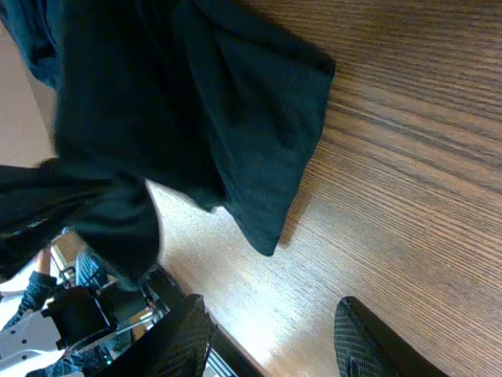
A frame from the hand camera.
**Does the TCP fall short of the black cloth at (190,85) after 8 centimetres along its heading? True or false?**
True

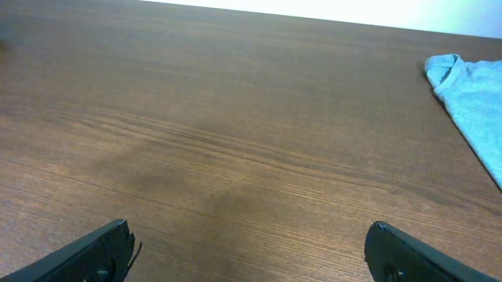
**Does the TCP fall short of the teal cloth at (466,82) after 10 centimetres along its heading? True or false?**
True

